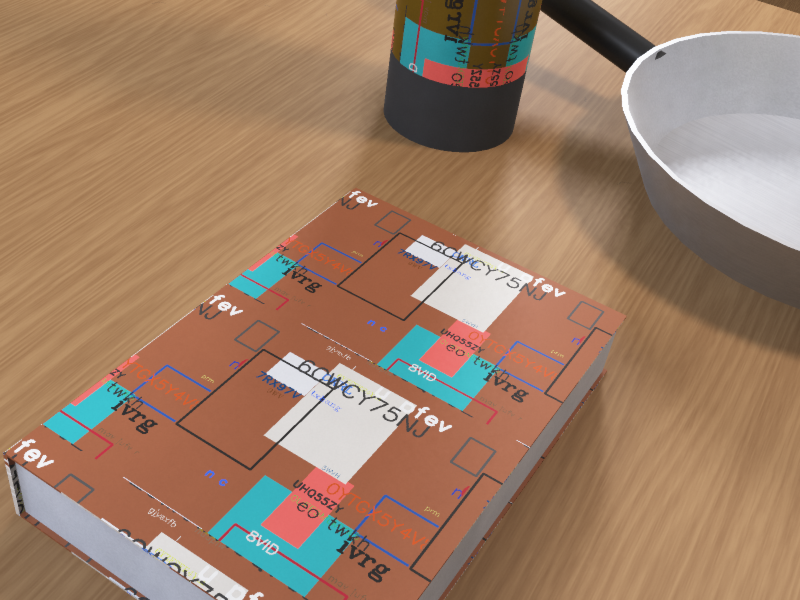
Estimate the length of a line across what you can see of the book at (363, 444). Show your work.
Actual size ≈ 13.8 cm
Endpoints: (184, 317), (489, 534)
Apparent size = sqrt((489 - 184)^2 + (534 - 317)^2) = 374 px
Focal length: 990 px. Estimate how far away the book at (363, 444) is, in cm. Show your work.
Depth = focal length * actual size / apparent size = 990 * 13.8 / 374 = 36.5 cm
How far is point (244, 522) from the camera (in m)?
0.306
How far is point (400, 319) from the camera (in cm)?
38.5
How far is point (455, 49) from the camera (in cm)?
50.3
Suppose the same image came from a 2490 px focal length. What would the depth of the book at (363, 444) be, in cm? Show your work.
Depth = focal length * actual size / apparent size = 2490 * 13.8 / 374 = 91.9 cm
